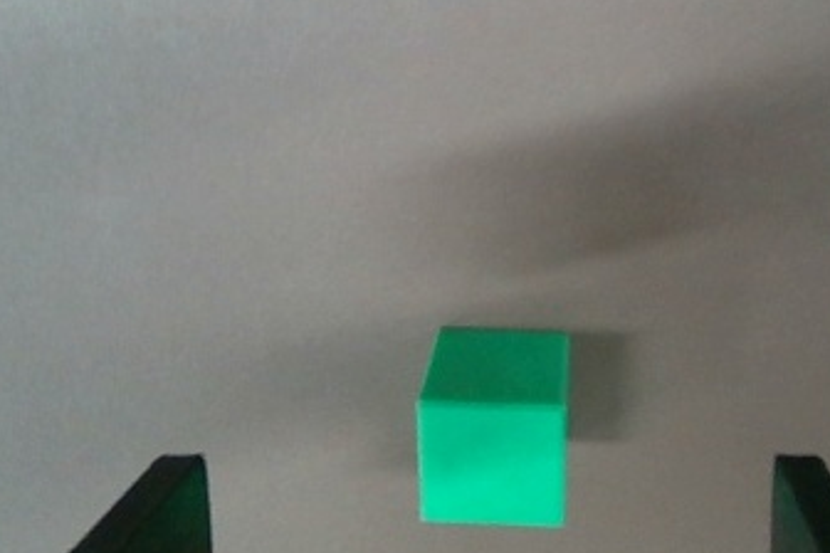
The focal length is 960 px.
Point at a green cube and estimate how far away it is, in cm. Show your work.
Position in the image: (492, 398)
Edge pixels: (491, 524), (494, 329)
Size in pixels = sqrt((494 - 491)^2 + (524 - 329)^2) = 195 px
True size ≈ 4.7 cm
Distance from the camera = focal length * true size / size in pixels = 960 * 4.7 / 195 = 23.1 cm
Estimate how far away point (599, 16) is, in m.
0.215
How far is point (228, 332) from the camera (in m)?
0.244
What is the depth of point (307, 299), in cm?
24.0
